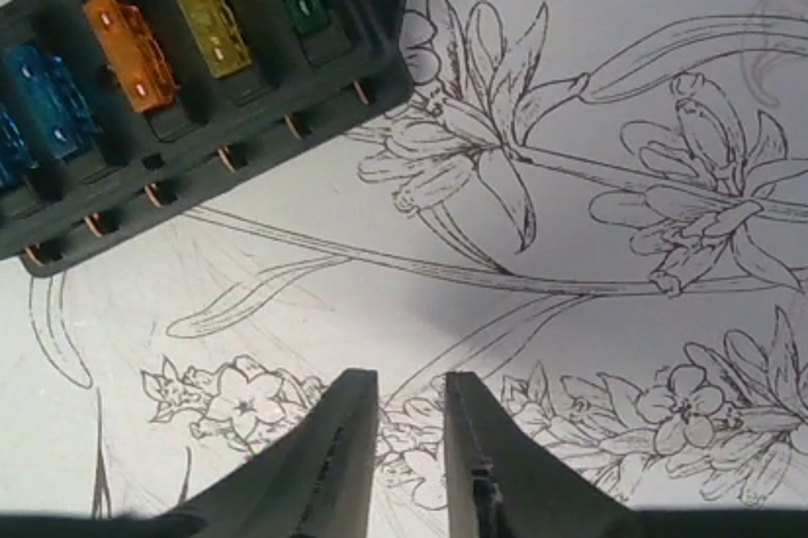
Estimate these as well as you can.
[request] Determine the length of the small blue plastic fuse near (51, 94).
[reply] 20 mm
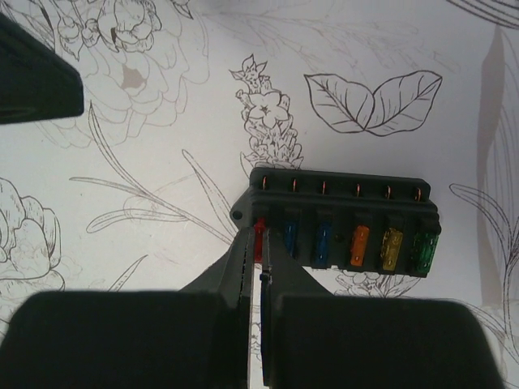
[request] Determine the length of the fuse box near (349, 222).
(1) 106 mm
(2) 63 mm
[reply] (1) 106 mm
